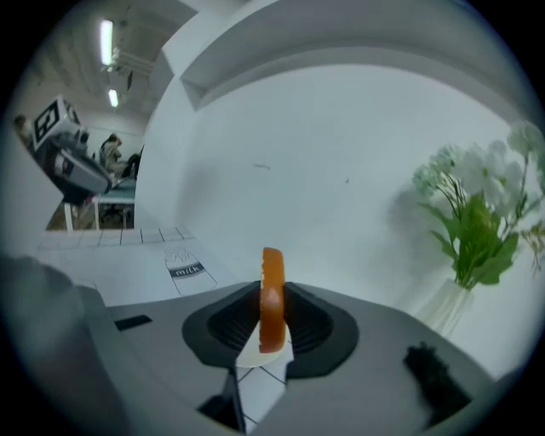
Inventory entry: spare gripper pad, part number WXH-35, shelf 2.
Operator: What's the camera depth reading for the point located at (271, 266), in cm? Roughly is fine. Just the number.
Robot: 11
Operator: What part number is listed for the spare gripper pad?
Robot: Part number WXH-35
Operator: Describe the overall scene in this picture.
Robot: A wide fisheye view shows a gripper with dark fingers and an orange piece upright between them, in front of a plain white wall. Pale flowers with green leaves stand in a vase on one side. On the other side the view opens onto a room with ceiling lights and people in the background.
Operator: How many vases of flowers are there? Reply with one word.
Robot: One
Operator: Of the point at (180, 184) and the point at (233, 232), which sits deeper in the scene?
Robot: point at (180, 184)
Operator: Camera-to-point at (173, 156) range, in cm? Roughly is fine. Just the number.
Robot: 52
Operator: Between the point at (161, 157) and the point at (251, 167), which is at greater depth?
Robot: point at (161, 157)
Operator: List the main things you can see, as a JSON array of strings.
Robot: ["gripper fingers", "orange piece", "white flowers", "green leaves", "vase", "white wall", "ceiling lights", "person in the background"]
